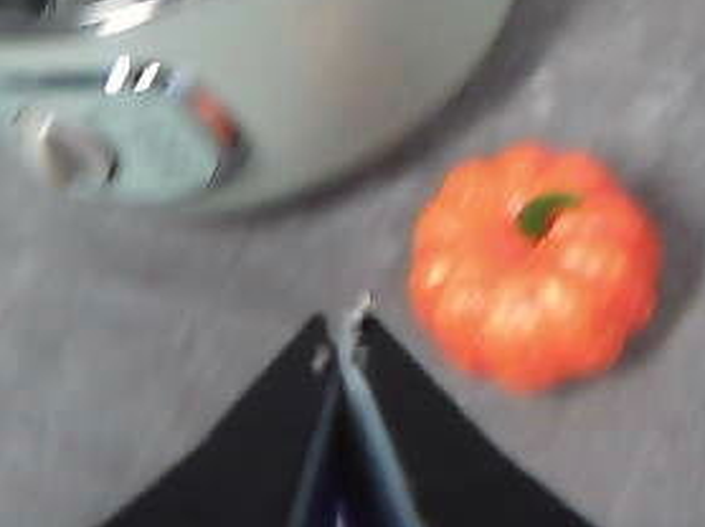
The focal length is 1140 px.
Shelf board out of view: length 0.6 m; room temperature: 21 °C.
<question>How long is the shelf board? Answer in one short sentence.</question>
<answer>The shelf board is 0.6 m long.</answer>
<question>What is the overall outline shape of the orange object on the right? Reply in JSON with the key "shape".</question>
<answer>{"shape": "round"}</answer>
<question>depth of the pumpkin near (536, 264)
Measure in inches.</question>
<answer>14.2 inches</answer>
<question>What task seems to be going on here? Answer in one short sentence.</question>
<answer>A gripper seems to be moving in to pick up something from the grey surface.</answer>
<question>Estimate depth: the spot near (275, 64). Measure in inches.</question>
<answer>15.1 inches</answer>
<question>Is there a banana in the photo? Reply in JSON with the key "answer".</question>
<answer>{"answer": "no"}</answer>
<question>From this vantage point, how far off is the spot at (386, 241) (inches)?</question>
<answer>17.6 inches</answer>
